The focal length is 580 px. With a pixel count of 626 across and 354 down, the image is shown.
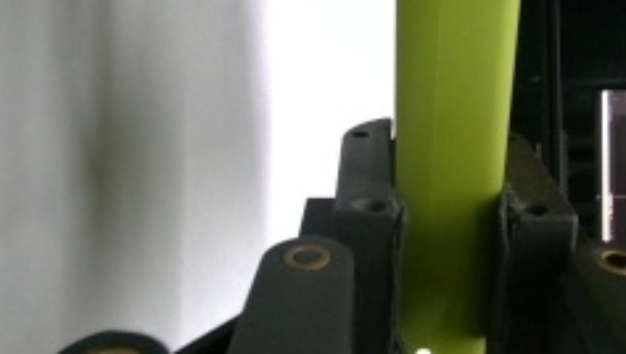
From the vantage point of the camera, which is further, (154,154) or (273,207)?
(273,207)

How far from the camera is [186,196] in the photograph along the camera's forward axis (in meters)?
0.163

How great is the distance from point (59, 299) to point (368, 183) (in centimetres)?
7.7

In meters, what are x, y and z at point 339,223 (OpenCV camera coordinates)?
(0.004, 0.006, 0.077)

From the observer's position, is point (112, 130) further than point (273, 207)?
No

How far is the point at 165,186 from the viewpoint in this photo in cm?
15.4

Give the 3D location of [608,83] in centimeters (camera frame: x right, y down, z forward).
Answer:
(62.6, -19.7, 114.5)

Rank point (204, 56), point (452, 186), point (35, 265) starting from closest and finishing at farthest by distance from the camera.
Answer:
point (452, 186), point (35, 265), point (204, 56)

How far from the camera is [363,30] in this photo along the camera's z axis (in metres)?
0.291

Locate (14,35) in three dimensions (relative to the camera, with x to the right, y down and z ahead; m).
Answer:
(-0.056, -0.027, 0.113)

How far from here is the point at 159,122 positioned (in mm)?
151

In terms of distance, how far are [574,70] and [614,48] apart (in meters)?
0.111

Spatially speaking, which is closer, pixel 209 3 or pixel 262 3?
pixel 209 3

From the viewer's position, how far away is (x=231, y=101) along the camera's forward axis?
0.181 metres

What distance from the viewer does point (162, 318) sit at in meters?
0.155

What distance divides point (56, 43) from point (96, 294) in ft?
0.180

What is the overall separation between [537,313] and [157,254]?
0.103 m

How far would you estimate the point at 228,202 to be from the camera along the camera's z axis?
0.182m

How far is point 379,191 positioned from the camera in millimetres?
81

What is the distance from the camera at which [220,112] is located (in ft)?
0.578

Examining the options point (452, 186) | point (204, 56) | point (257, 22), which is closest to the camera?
point (452, 186)

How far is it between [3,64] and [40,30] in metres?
0.011

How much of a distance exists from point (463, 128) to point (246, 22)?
0.421ft
